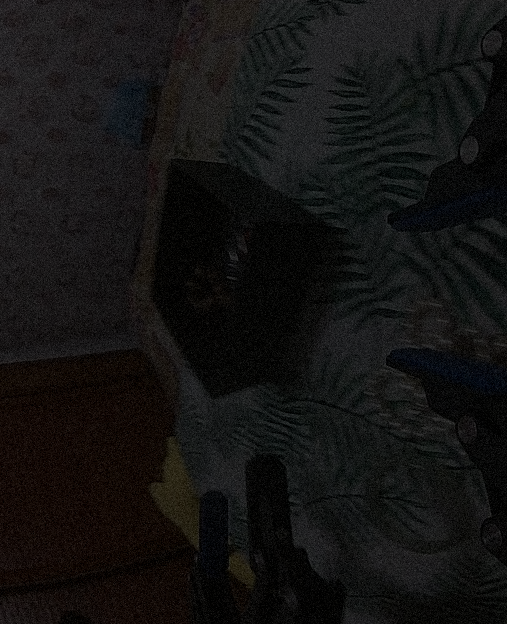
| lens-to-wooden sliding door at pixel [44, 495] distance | 88.1 cm |
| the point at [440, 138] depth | 14.0 cm |
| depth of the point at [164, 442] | 120.6 cm |
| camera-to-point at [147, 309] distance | 139.3 cm |
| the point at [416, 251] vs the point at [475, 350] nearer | the point at [475, 350] |
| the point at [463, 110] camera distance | 12.6 cm |
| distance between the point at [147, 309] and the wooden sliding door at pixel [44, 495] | 79.8 cm |
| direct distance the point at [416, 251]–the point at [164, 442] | 121.7 cm |
